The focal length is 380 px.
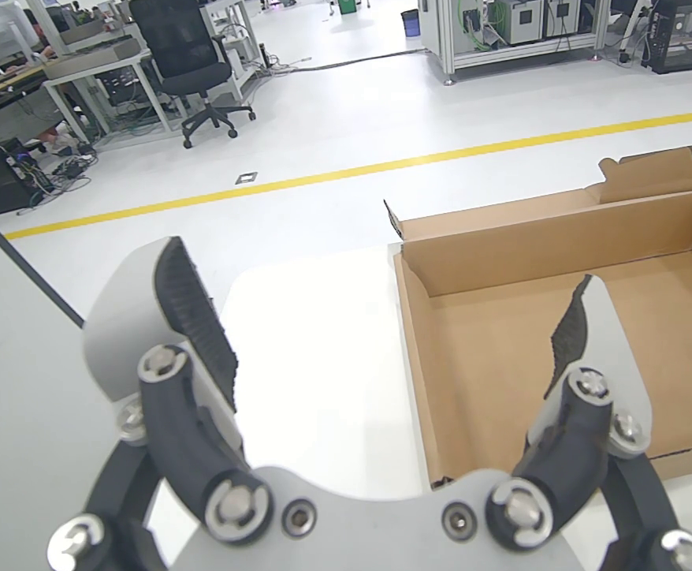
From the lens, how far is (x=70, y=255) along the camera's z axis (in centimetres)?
215.1

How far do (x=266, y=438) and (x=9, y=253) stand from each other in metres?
0.427

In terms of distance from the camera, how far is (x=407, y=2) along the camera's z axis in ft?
15.150

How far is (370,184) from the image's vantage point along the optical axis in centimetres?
197.0

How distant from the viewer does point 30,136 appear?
3.248 m

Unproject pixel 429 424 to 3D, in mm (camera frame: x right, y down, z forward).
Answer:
(52, 86, 236)

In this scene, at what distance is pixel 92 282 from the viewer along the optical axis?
191.4 cm

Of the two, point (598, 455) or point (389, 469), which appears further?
point (389, 469)

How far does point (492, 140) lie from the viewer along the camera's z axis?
2.028 meters

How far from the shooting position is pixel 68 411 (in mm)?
513

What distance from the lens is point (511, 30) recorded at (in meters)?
2.510

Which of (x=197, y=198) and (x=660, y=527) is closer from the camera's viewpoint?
(x=660, y=527)

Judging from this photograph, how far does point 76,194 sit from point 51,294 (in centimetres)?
280.7

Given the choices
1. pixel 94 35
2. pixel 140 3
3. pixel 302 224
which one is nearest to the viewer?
pixel 302 224

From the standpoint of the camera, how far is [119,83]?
3.595m

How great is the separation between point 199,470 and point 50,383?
1.823ft

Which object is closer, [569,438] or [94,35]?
[569,438]

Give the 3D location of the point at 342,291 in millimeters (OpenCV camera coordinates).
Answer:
(-4, 7, 452)

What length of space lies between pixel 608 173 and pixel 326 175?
5.830ft

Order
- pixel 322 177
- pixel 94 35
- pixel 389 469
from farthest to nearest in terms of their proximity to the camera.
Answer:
pixel 94 35 → pixel 322 177 → pixel 389 469

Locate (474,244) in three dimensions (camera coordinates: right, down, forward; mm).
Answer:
(131, -41, 375)

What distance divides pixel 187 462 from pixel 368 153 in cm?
231.0

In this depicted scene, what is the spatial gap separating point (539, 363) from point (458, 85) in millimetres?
2916
